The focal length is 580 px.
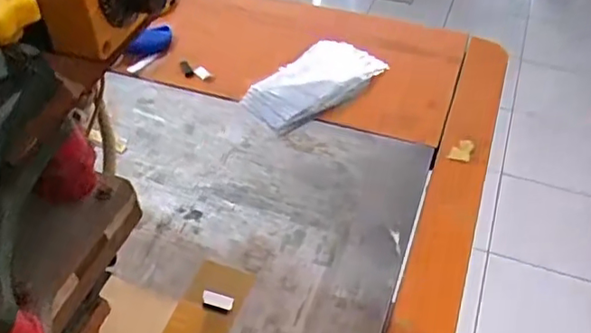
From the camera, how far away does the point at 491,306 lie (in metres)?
1.50

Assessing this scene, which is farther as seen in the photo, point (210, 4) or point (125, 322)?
point (210, 4)

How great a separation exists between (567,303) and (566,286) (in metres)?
0.04

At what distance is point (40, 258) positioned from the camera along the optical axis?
12.37 inches

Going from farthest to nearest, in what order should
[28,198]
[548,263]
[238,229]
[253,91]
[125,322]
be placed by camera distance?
[548,263] → [253,91] → [238,229] → [125,322] → [28,198]

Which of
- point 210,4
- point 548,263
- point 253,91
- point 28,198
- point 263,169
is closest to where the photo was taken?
point 28,198

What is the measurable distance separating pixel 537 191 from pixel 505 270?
1.011 ft

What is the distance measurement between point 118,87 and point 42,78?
344 millimetres

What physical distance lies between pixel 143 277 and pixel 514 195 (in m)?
1.42

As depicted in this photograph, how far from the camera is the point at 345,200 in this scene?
0.53 meters

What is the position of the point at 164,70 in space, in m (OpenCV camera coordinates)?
(-0.153, -0.113, 0.675)

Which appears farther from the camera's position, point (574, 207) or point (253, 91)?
point (574, 207)

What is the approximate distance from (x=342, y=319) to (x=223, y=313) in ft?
0.31

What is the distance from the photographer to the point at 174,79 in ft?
2.21

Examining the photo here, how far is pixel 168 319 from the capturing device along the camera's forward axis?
17.97 inches

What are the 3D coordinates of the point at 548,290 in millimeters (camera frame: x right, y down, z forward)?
(657, 323, 1498)

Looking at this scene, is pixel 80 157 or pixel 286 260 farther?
pixel 286 260

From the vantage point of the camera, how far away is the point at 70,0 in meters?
0.30

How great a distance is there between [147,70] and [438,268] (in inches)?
15.97

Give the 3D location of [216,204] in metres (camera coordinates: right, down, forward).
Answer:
(-0.073, 0.035, 0.533)

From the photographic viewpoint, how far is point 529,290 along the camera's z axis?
4.939 ft

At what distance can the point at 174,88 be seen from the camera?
658 mm

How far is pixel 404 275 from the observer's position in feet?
1.57
